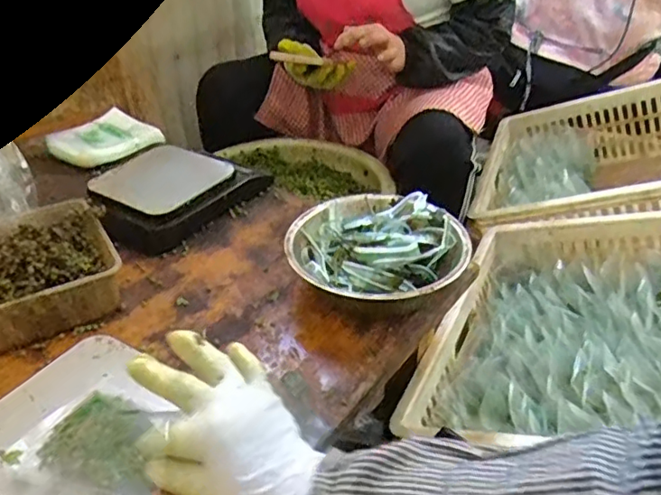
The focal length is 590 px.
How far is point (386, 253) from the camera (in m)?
0.610
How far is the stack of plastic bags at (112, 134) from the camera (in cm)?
94.9
